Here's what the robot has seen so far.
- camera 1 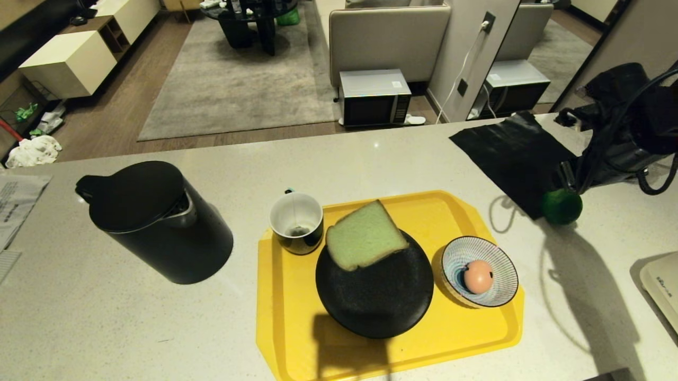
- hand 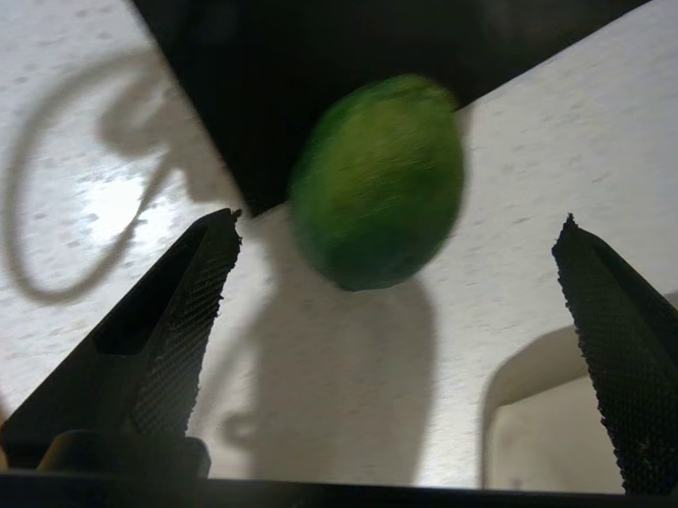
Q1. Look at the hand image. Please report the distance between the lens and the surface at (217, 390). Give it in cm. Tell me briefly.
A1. I'd estimate 21.0 cm.

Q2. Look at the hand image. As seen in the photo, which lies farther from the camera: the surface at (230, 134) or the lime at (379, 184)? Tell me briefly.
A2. It's the surface at (230, 134).

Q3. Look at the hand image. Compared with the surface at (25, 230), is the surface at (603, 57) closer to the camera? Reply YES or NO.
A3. NO

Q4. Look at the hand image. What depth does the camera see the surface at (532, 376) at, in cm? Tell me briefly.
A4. Roughly 28.5 cm from the viewpoint.

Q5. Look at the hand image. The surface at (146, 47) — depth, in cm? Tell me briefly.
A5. Roughly 14.7 cm from the viewpoint.

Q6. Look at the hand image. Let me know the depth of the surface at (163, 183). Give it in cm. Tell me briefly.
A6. Maybe 16.6 cm.

